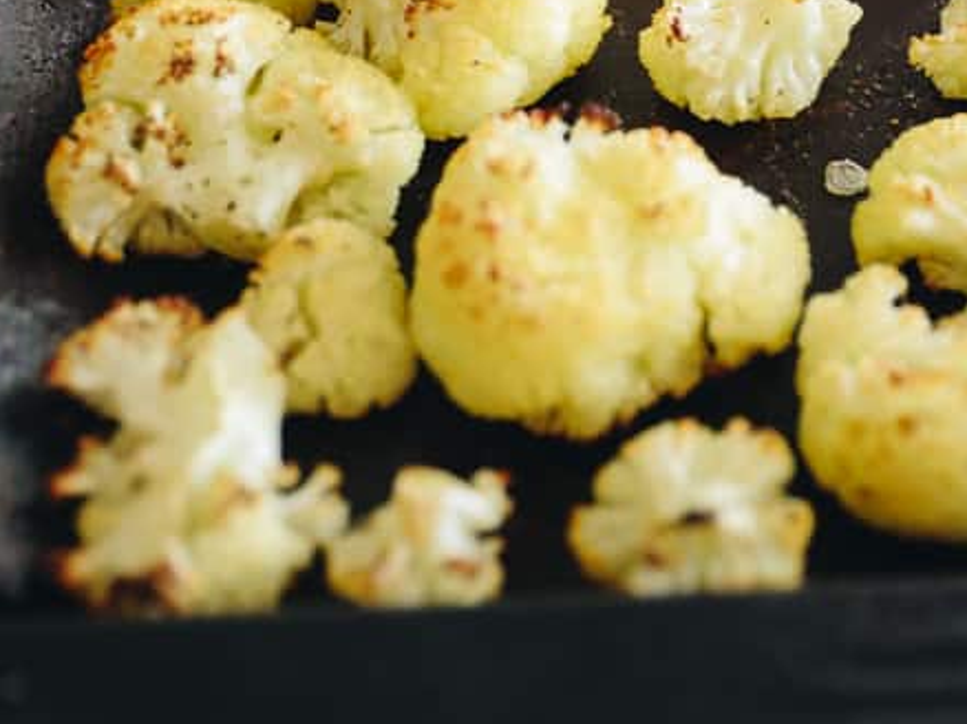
[request] Tell me how far into the scene the cauliflower floret at 597,272 sits, measured from the camera.
[reply] Around 56.6 cm
[request] How wide must the gripper open to fit around the cauliflower floret at 597,272?
[reply] Around 5.8 cm
